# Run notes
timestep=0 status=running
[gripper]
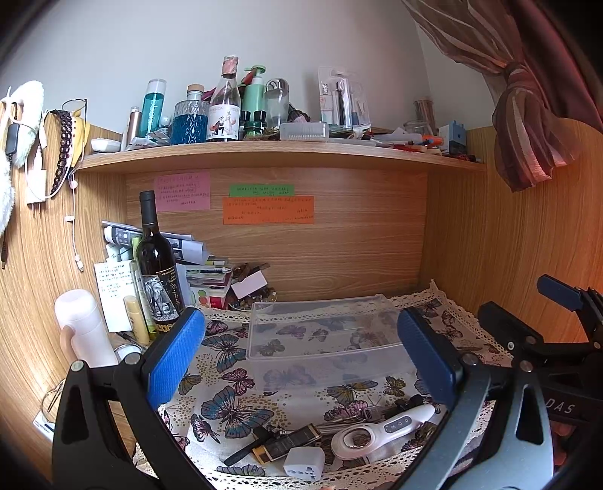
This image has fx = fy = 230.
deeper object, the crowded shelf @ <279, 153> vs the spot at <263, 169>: spot at <263, 169>
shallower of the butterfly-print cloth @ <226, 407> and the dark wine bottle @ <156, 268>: butterfly-print cloth
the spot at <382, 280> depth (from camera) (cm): 59.2
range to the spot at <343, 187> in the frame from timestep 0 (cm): 52.1
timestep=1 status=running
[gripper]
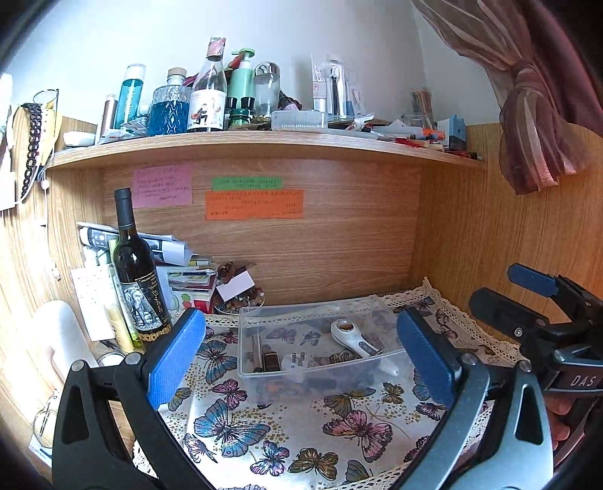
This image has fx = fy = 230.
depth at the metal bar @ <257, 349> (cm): 36.8
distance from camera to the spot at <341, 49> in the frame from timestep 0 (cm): 45.0
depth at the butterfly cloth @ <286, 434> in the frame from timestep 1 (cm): 21.1
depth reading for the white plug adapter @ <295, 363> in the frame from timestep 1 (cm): 30.4
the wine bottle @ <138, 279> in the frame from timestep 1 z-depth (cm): 26.9
